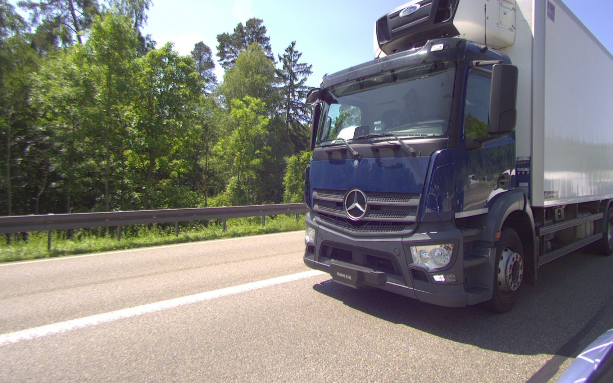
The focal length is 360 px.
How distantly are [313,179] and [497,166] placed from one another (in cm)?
229

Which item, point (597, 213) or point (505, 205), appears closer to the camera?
point (505, 205)

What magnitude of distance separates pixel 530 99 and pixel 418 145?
2.13 metres

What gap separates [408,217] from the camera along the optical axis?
372cm

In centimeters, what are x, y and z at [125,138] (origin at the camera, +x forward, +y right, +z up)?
(1712, -877, 246)

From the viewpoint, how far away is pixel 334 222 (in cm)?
459

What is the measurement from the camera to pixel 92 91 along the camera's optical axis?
622 inches

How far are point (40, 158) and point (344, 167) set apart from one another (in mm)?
22615

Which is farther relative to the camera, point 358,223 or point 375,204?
point 358,223

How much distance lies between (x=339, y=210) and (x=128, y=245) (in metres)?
5.46

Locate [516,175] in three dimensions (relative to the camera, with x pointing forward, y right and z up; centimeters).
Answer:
(481, 281, 21)

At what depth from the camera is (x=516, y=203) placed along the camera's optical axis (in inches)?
161

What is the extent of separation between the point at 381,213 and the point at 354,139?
986mm

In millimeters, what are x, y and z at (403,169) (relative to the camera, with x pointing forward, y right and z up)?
(3782, 1030, 227)

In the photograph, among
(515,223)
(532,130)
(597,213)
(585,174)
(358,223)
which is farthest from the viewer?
(597,213)

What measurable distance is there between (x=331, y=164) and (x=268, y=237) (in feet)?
16.0

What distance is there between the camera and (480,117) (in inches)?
163

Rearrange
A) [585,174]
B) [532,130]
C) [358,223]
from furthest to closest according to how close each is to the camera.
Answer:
[585,174]
[532,130]
[358,223]

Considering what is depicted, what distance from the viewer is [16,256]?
263 inches

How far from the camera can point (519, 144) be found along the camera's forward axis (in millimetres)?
4781

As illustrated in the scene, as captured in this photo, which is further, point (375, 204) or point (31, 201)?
point (31, 201)

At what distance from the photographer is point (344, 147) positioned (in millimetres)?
4399

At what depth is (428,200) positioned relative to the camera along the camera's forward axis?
359 centimetres
